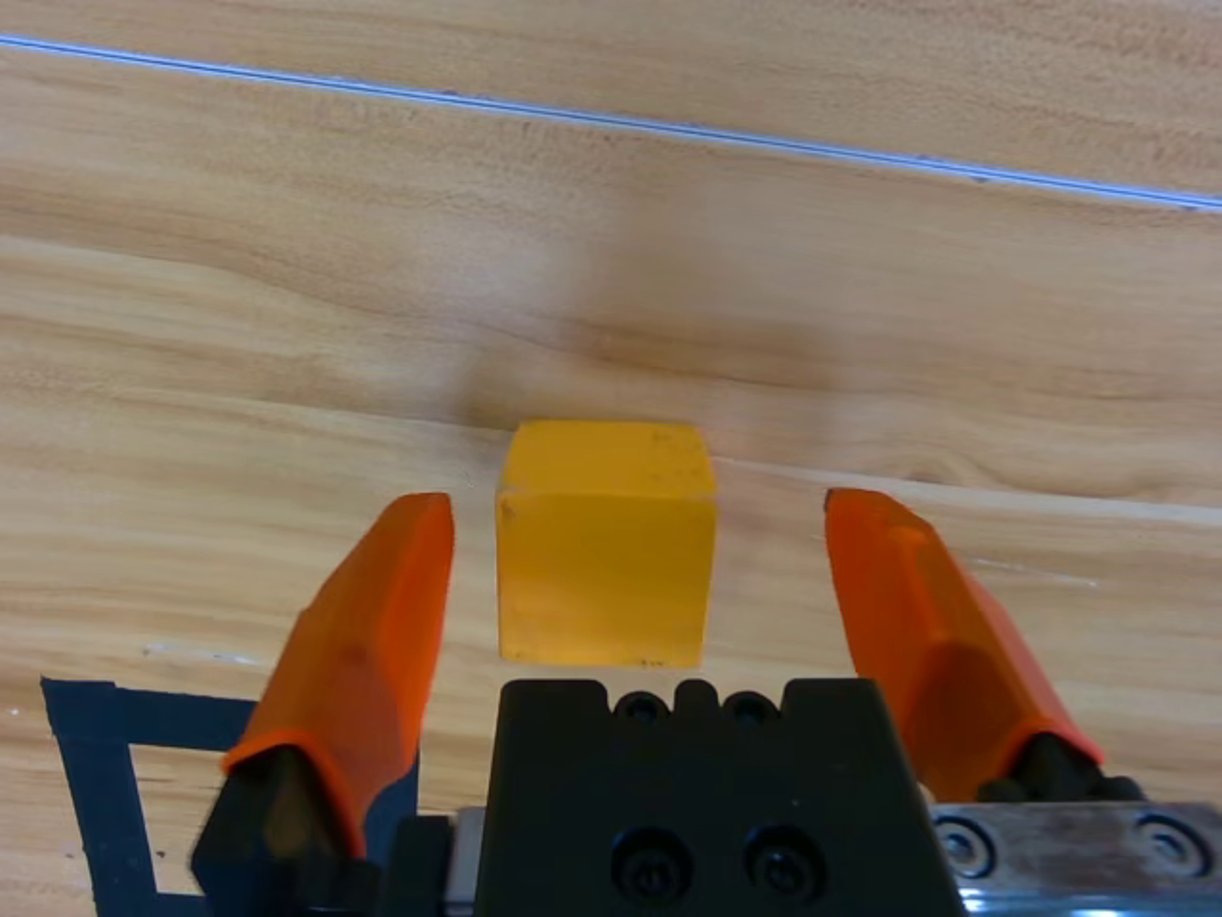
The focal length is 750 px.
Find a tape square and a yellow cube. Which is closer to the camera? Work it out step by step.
Tape square: pixel (84, 755), depth ~ 21.1 cm
Yellow cube: pixel (606, 543), depth ~ 13.2 cm
Comparison: 13.2 < 21.1
Closer to the camera: yellow cube
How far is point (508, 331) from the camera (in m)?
0.160
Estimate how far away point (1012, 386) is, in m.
0.164
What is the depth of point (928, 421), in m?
0.168
